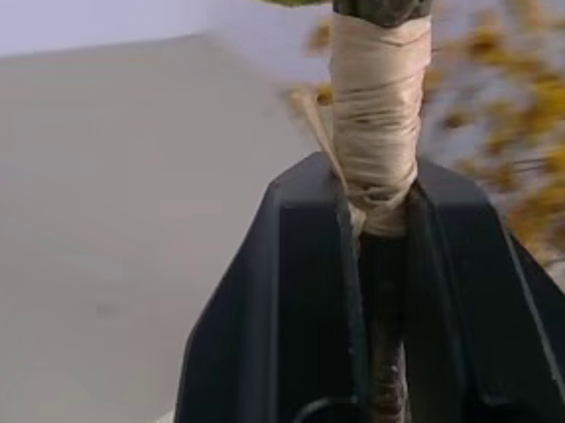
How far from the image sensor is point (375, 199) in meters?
0.09

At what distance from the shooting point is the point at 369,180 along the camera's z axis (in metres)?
0.09

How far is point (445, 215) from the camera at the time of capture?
0.271 ft

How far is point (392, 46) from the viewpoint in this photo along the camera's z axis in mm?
80

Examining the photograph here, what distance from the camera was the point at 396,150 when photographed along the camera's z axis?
0.09 meters

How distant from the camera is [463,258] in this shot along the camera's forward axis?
76 millimetres

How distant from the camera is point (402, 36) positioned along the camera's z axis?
80 mm
